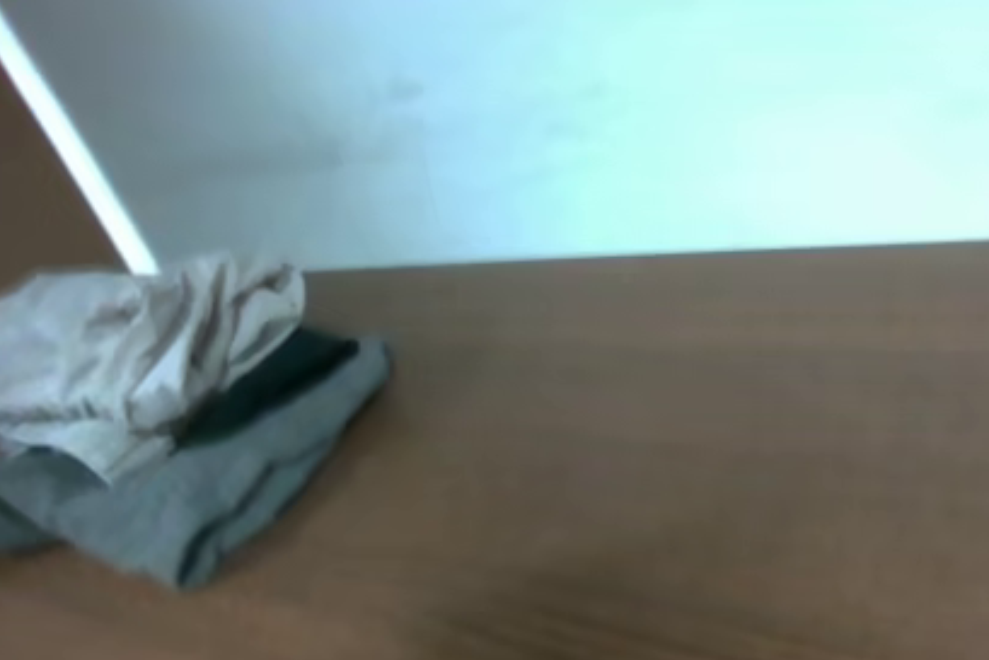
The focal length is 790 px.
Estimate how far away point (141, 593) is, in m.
0.49
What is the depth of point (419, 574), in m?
0.44
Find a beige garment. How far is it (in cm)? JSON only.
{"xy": [90, 356], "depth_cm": 49.8}
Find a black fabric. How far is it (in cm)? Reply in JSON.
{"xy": [313, 354], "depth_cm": 58.3}
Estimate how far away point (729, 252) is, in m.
0.66
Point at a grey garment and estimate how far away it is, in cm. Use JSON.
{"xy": [160, 523], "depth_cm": 47.6}
